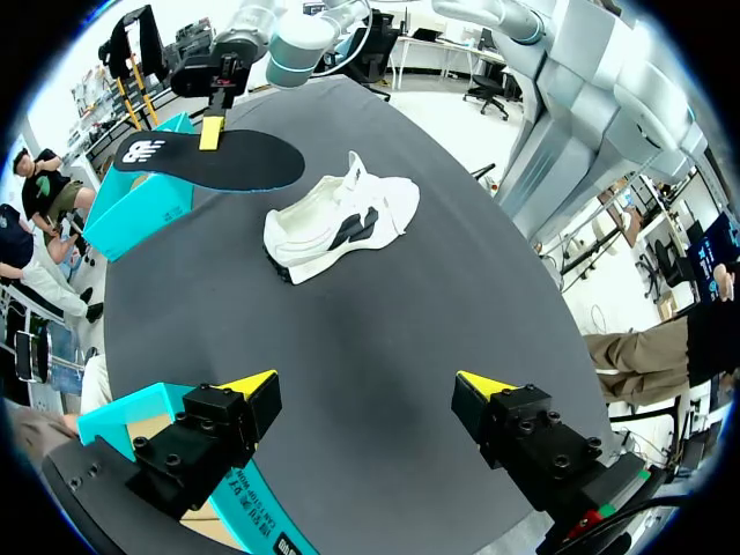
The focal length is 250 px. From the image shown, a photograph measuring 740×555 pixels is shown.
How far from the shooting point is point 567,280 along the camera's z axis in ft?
4.12

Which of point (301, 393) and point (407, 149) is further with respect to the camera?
point (407, 149)

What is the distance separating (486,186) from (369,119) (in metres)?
0.75

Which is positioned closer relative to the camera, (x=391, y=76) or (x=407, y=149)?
(x=407, y=149)

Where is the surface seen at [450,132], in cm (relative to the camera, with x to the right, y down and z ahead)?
(77.3, -142.1, 189.0)

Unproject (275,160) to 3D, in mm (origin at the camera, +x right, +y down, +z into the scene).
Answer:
(-109, -146, 248)

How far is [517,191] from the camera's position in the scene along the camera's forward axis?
671 mm

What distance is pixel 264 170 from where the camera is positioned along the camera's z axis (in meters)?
0.24

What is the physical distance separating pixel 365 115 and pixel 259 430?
799 mm

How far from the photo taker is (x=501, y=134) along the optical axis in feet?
6.72

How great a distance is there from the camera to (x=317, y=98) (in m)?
0.68

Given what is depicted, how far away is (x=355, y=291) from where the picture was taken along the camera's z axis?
1.266 feet

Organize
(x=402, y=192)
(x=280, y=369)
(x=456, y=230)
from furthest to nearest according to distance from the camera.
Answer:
(x=456, y=230)
(x=402, y=192)
(x=280, y=369)

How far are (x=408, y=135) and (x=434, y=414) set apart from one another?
660 millimetres

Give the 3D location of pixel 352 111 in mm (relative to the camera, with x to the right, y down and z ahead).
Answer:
(-51, -543, 633)

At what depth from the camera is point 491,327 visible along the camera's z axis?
14.74 inches

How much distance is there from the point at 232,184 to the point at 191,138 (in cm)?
9.0

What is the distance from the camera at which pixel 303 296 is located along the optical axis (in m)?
0.38

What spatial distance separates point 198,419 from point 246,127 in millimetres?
822

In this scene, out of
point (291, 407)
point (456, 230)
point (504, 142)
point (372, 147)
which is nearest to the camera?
point (291, 407)

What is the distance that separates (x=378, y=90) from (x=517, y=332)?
2.83 meters

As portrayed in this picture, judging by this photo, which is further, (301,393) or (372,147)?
(372,147)

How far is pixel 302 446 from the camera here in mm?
283
